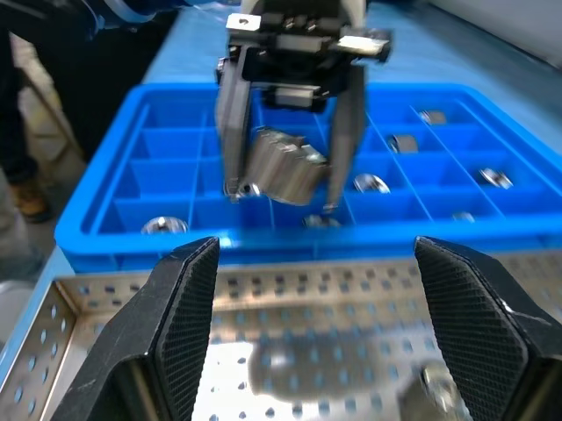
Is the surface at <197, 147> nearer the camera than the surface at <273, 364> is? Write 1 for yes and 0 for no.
0
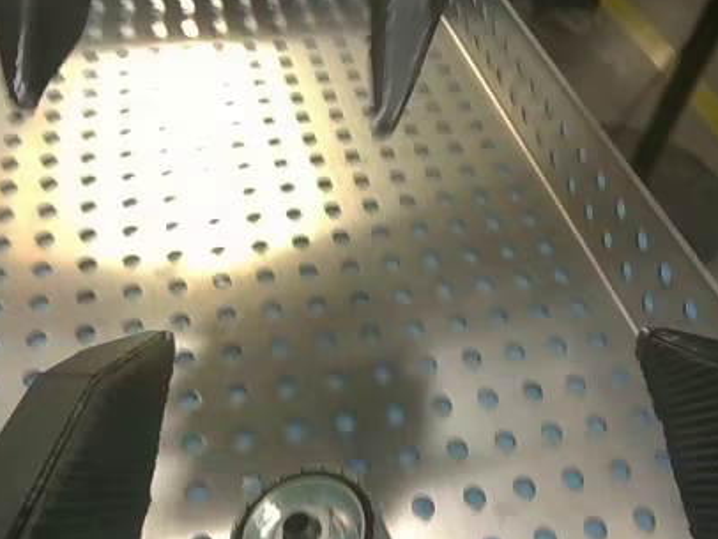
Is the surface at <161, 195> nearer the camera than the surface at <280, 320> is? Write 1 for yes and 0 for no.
0
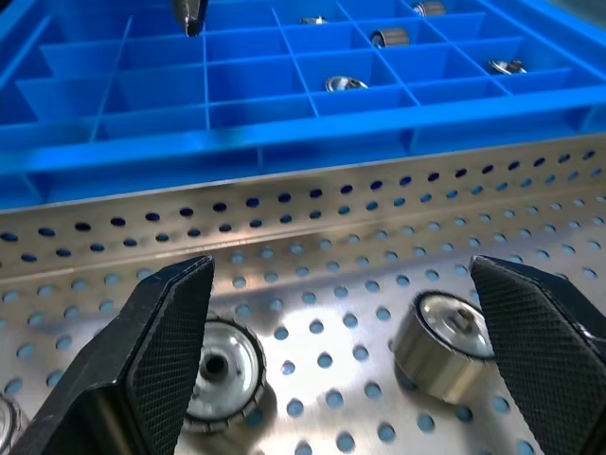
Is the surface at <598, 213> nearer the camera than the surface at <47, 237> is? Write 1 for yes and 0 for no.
0
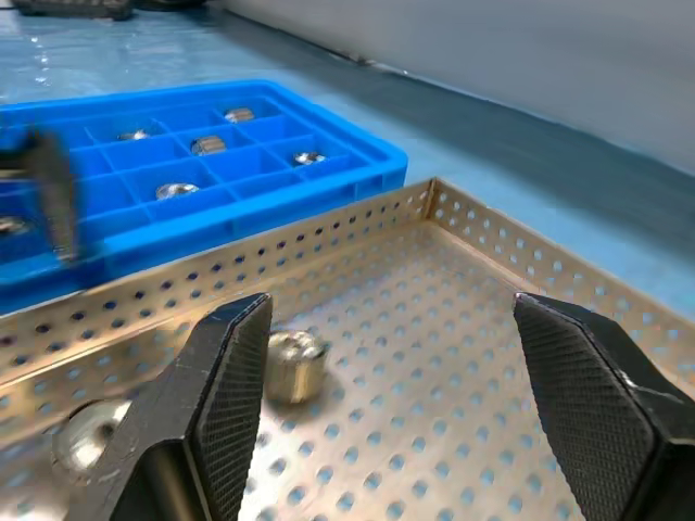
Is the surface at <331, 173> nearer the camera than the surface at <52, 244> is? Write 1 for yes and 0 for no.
0
